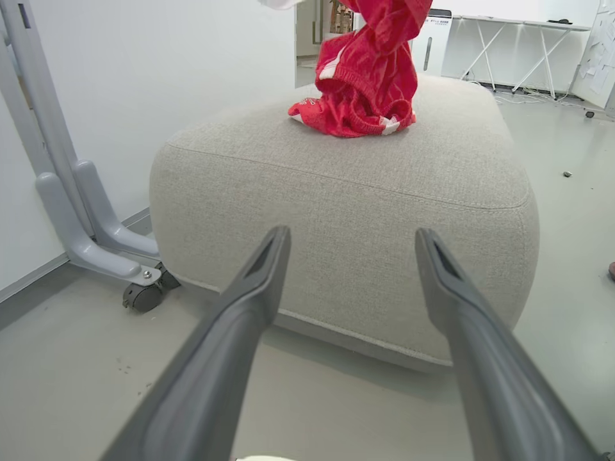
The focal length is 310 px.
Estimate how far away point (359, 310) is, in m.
0.406
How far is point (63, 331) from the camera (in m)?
0.523
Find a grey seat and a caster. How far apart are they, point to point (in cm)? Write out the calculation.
Grey seat: pixel (348, 191), depth ≈ 36.4 cm
Caster: pixel (143, 297), depth ≈ 56.2 cm
Difference across the image ≈ 40.8 cm
Depth difference = 56.2 − 36.4 = 19.8 cm
Distance = √(difference across the image² + depth difference²) = √(40.8² + 19.8²) = 45.4 cm
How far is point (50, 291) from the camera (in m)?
0.591
